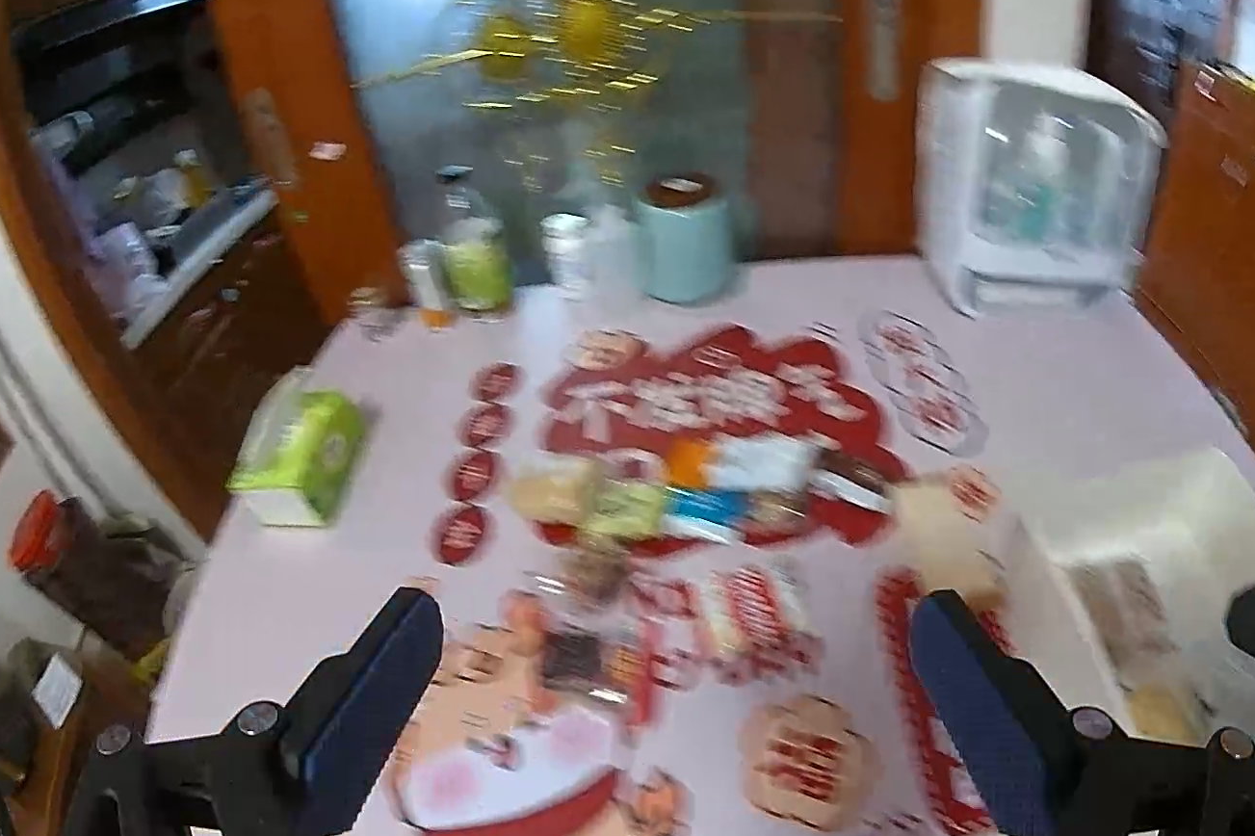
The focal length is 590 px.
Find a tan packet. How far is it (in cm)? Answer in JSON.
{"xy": [553, 490], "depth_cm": 46.5}
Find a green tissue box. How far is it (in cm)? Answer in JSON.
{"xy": [301, 458], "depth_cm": 47.6}
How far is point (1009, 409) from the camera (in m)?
0.523
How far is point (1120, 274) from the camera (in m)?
0.552
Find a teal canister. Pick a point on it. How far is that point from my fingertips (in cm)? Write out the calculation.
Where the fingertips would meet: pixel (668, 585), depth ≈ 13.1 cm
Teal canister: pixel (689, 242), depth ≈ 64.0 cm
Ahead = object depth - fingertip depth = 64.0 - 13.1 = 50.9 cm
Right of the fingertips ≈ 2.2 cm
Down from the fingertips ≈ -24.6 cm
Straight-line distance = sqrt(ahead^2 + right^2 + down^2) = sqrt(50.9^2 + 2.2^2 + (-24.6)^2) = 56.6 cm
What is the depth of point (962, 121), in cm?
49.3
